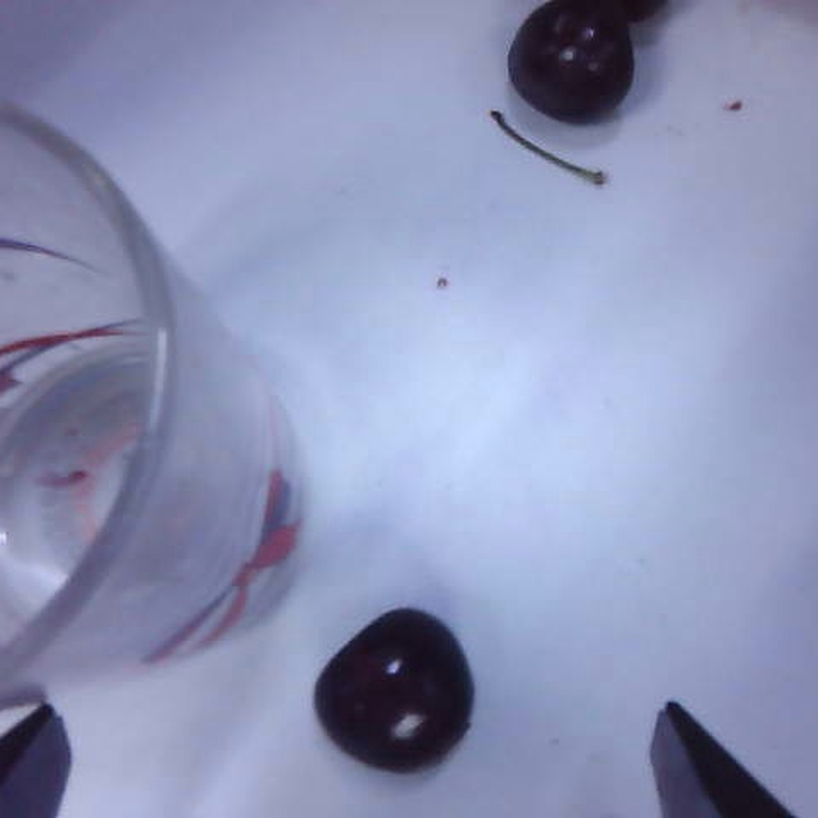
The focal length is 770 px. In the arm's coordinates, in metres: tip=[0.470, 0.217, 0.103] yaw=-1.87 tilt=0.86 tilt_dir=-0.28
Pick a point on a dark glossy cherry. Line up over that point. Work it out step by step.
Dark glossy cherry: at (394, 691)
Going straight down, the gripper lands at: (390, 690)
Error right in the picture ≈ 0.000 m
Error up in the picture ≈ 0.000 m
Picture right, in the arm's axes = (cos(yaw), sin(yaw)) = (cos(-1.87), sin(-1.87)) = (-0.295, -0.956)
Picture up, in the arm's axes = (-sin(yaw), cos(yaw)) = (0.956, -0.295)
Move = error right * picture right + error up * picture up = 0.000 * (-0.295, -0.956) + 0.000 * (0.956, -0.295) = (0.000, 0.000) m
New position = tip + move = (0.470, 0.217) + (0.000, 0.000) = (0.470, 0.217) m
Distance to move = sqrt(0.000^2 + 0.000^2) = 0.000 m
Lined up before the move (within 0.02 m)? 0.000 < 0.02, so yes
